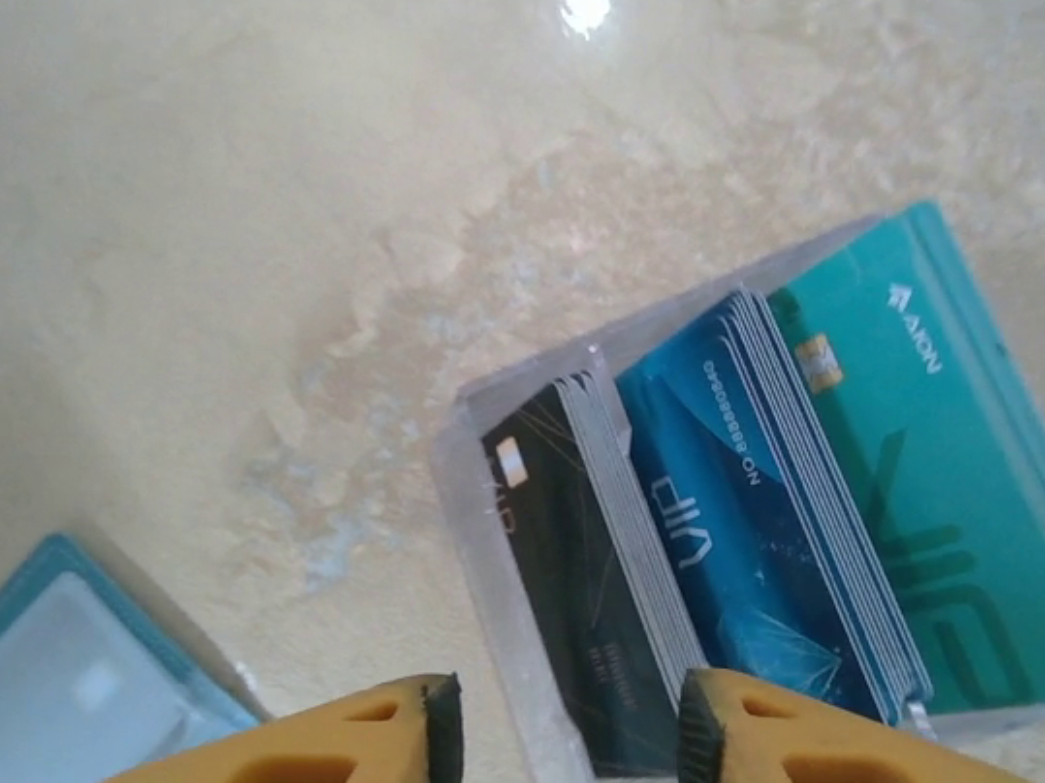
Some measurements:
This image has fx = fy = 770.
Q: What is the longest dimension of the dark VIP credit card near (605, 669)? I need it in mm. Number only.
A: 82
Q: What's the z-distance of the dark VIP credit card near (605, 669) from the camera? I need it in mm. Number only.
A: 162
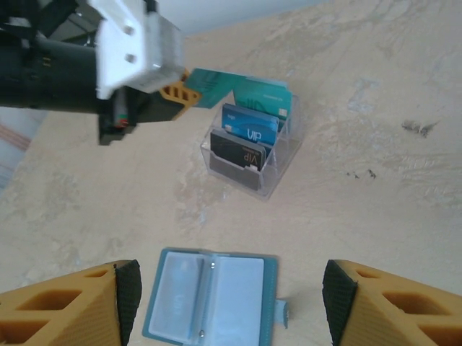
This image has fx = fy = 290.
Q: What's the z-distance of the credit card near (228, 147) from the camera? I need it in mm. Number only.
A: 361
